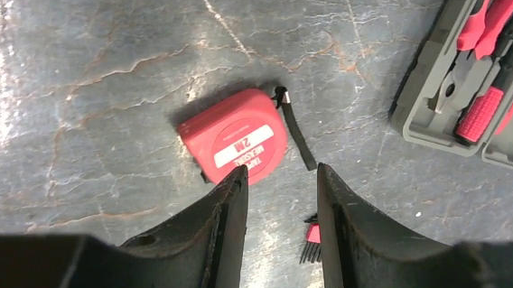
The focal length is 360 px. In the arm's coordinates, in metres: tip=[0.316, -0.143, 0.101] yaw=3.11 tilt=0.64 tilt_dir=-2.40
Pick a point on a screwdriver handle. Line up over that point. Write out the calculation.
Screwdriver handle: pixel (502, 9)
Going straight down, the gripper lands at: (224, 115)
Error right in the picture ≈ 0.235 m
Error up in the picture ≈ 0.047 m
Picture right, in the arm's axes = (cos(yaw), sin(yaw)) = (cos(3.11), sin(3.11)) = (-1.000, 0.032)
Picture up, in the arm's axes = (-sin(yaw), cos(yaw)) = (-0.032, -1.000)
Move = error right * picture right + error up * picture up = 0.235 * (-1.000, 0.032) + 0.047 * (-0.032, -1.000) = (-0.237, -0.039) m
Target = tip + move = (0.316, -0.143) + (-0.237, -0.039) = (0.079, -0.182) m
Length of the move = sqrt((-0.237)^2 + (-0.039)^2) = 0.240 m
Lined up already (within 0.02 m)? 0.240 >= 0.02, so no
